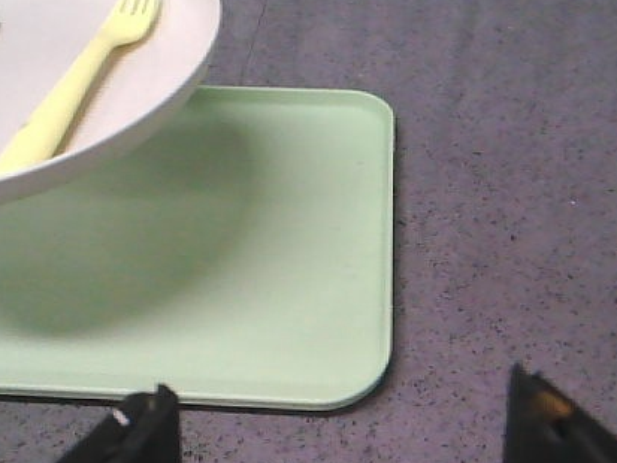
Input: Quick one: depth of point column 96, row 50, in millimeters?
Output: 388
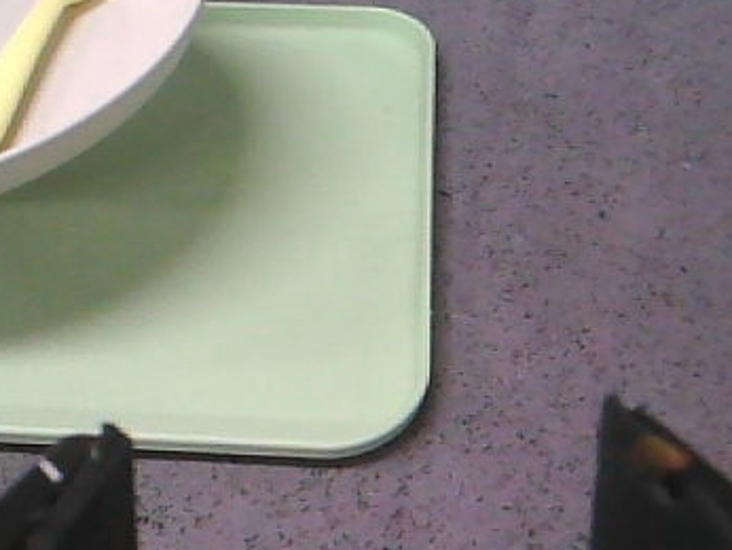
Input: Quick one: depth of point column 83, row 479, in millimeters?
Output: 99
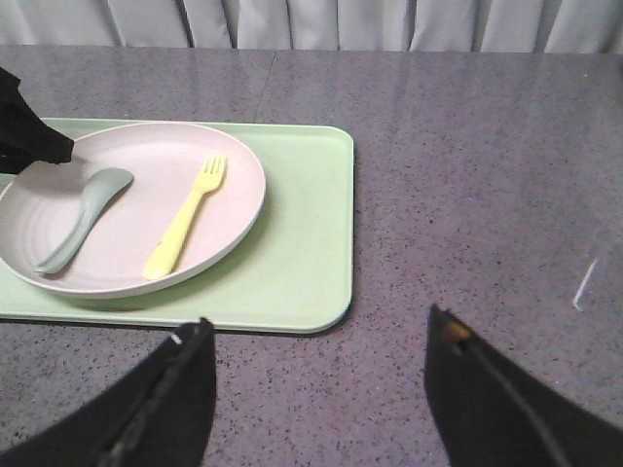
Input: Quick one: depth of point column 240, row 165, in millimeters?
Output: 458
